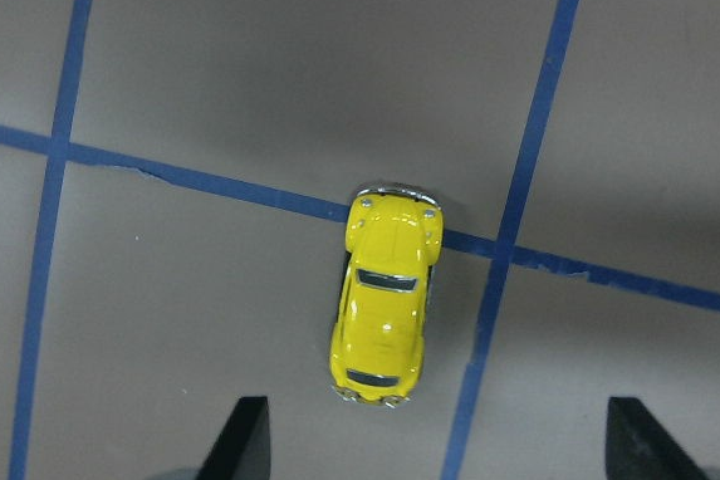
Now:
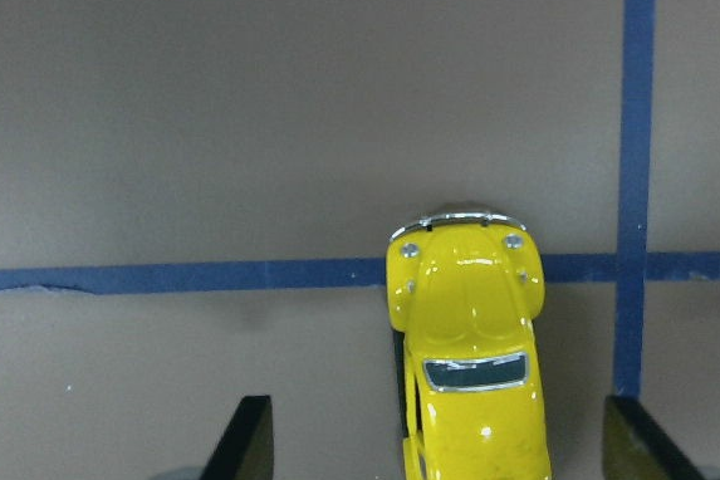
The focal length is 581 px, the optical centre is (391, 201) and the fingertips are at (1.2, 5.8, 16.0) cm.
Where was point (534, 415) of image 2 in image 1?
[413, 314]
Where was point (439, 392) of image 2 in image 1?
[361, 285]
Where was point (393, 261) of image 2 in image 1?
[355, 208]
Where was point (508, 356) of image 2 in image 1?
[407, 277]
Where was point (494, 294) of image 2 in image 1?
[409, 241]
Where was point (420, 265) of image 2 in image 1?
[369, 214]
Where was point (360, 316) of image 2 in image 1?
[327, 238]
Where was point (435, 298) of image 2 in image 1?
[374, 235]
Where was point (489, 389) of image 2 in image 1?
[390, 290]
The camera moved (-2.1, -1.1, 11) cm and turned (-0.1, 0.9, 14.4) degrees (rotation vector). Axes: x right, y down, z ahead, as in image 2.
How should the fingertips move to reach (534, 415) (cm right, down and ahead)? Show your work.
Same point in image 1: (413, 314)
Lens distortion: small
With the camera's turn undone = (413, 314) rotated by (0.1, -0.9, -14.4) degrees = (431, 305)
Parallax in y = 305 - 415 = -110 px
Pixels from centre = 305 - 201 = 104 px
Depth = (focal length · move down - pixels from centre · move ahead) / parallax = (581 · (-1.1) - 104 · 11) / (-110) = (-639.1 - 1144) / (-110) = -1783.1 / (-110) = 16.2 cm
Right of the camera = (x - centre x) · depth / focal length = (534 - 391) · 16.2 / 581 = 4.0 cm
Down from the camera = (y - centre y) · depth / focal length = (415 - 201) · 16.2 / 581 = 6.0 cm
From the fingertips = (right, down, depth) - fingertips = (4.0, 6.0, 16.2) - (1.2, 5.8, 16.0) = (2.8, 0.2, 0.2) cm
Between the fingers? maybe
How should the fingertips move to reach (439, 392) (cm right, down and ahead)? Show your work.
Same point in image 1: (361, 285)
Lens distortion: small
With the camera's turn undone = (361, 285) rotated by (0.1, -0.9, -14.4) degrees = (374, 290)
Parallax in y = 290 - 392 = -102 px
Pixels from centre = 290 - 201 = 89 px
Depth = (focal length · move down - pixels from centre · move ahead) / parallax = (581 · (-1.1) - 89 · 11) / (-102) = (-639.1 - 979) / (-102) = -1618.1 / (-102) = 15.9 cm
Right of the camera = (x - centre x) · depth / focal length = (439 - 391) · 15.9 / 581 = 1.3 cm
Down from the camera = (y - centre y) · depth / focal length = (392 - 201) · 15.9 / 581 = 5.2 cm
From the fingertips = (right, down, depth) - fingertips = (1.3, 5.2, 15.9) - (1.2, 5.8, 16.0) = (0.1, -0.6, -0.1) cm
Between the fingers? yes
